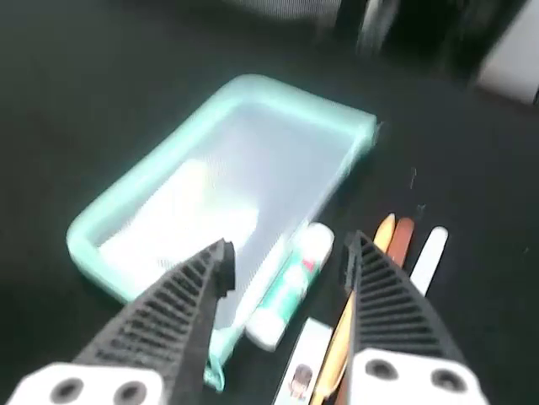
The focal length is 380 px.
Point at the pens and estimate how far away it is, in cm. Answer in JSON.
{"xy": [404, 234], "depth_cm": 27.5}
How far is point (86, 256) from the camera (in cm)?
23.7
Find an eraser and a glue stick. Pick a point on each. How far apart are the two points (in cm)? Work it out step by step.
Eraser: pixel (300, 373), depth ≈ 21.6 cm
Glue stick: pixel (287, 286), depth ≈ 24.9 cm
Gap in the image plane ≈ 4.1 cm
Depth gap = 24.9 − 21.6 = 3.3 cm
Distance = √(gap in the image plane² + depth gap²) = √(4.1² + 3.3²) = 5.3 cm
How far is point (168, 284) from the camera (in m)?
0.10
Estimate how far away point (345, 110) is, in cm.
36.0
